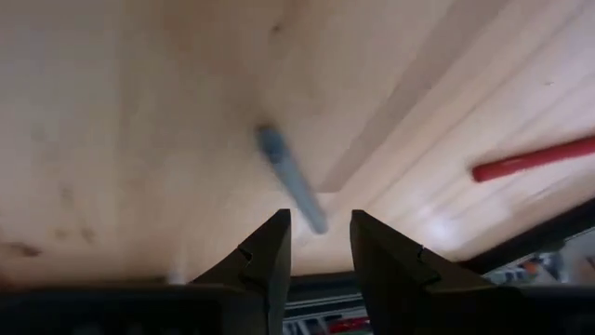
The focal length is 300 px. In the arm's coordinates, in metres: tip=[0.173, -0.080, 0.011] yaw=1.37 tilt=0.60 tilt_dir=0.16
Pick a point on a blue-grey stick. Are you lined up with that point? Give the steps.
Blue-grey stick: pixel (293, 181)
Going straight down, the gripper lands at: (307, 170)
Error right in the picture ≈ -0.006 m
Error up in the picture ≈ -0.004 m
Picture right, in the arm's axes = (cos(yaw), sin(yaw)) = (cos(1.37), sin(1.37)) = (0.199, 0.980)
Picture up, in the arm's axes = (-sin(yaw), cos(yaw)) = (-0.980, 0.199)
Move = error right × picture right + error up × picture up = -0.006 × (0.199, 0.980) + (-0.004) × (-0.980, 0.199) = (0.003, -0.007) m
Goal = tip + move = (0.173, -0.080) + (0.003, -0.007) = (0.176, -0.087) m
Length of the move = √(0.003² + (-0.007)²) = 0.008 m
Lined up (within 0.02 m)? 0.008 < 0.02, so yes
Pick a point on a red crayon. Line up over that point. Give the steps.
Red crayon: pixel (532, 158)
Going straight down, the gripper lands at: (307, 170)
Error right in the picture ≈ 0.120 m
Error up in the picture ≈ -0.022 m, after correcting for the viewing angle (in raw pixels, the point is above the landing spot)
Picture right, in the arm's axes = (cos(yaw), sin(yaw)) = (cos(1.37), sin(1.37)) = (0.199, 0.980)
Picture up, in the arm's axes = (-sin(yaw), cos(yaw)) = (-0.980, 0.199)
Move = error right × picture right + error up × picture up = 0.120 × (0.199, 0.980) + (-0.022) × (-0.980, 0.199) = (0.045, 0.113) m
Goal = tip + move = (0.173, -0.080) + (0.045, 0.113) = (0.218, 0.033) m
Length of the move = √(0.045² + 0.113²) = 0.122 m
Lined up before moving (within 0.02 m)? 0.122 ≥ 0.02, so no
